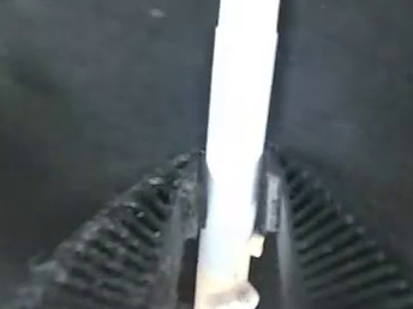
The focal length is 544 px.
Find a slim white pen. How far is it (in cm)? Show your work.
Position in the image: (241, 82)
Edge pixels: (206, 168), (259, 172)
Span in the image = √((259 - 206)² + (172 - 168)²) = 53 px
Real span ≈ 1.3 cm
Distance from the camera = focal length × real span / span in the image = 544 × 1.3 / 53 = 13.3 cm
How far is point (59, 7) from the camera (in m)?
0.117
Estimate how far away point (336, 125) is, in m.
0.127
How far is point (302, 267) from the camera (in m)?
0.098
